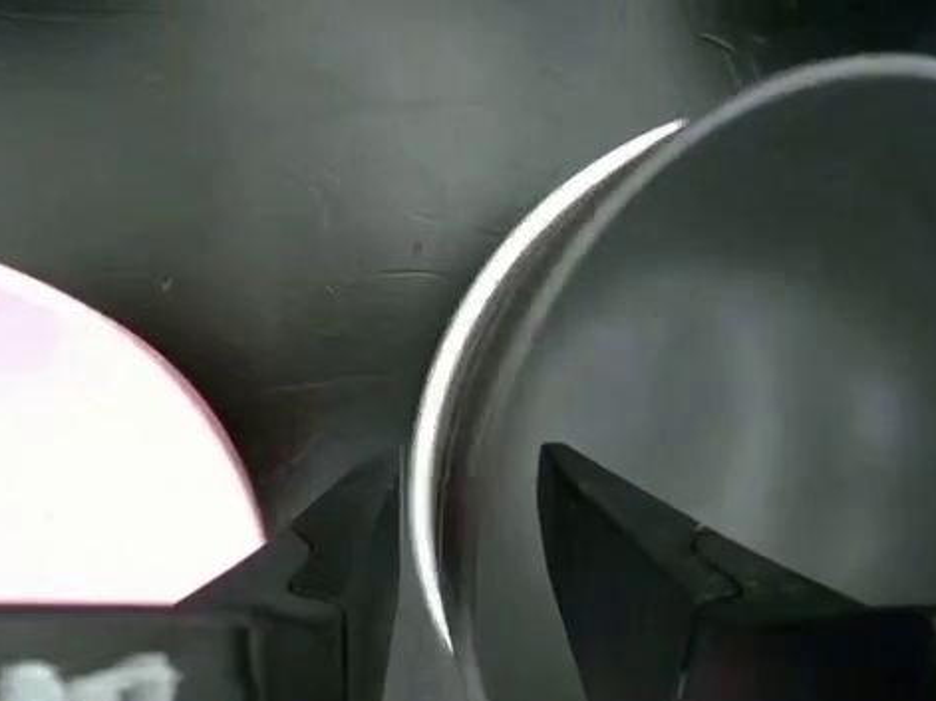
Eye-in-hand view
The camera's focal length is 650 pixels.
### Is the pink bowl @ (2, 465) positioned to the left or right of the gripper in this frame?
Confirmed: left.

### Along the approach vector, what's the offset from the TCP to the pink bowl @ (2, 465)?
Something like 2 in.

